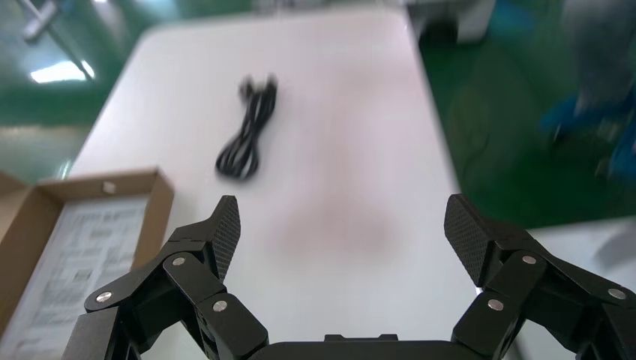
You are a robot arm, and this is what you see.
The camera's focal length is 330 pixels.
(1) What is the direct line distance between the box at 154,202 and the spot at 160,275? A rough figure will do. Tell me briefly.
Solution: Straight line: 34 centimetres.
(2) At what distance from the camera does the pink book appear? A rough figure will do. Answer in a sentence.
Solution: There isn't a pink book in this view.
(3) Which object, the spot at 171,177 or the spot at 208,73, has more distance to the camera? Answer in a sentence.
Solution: I think the spot at 208,73.
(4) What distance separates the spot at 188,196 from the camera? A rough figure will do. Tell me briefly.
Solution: 46 centimetres.
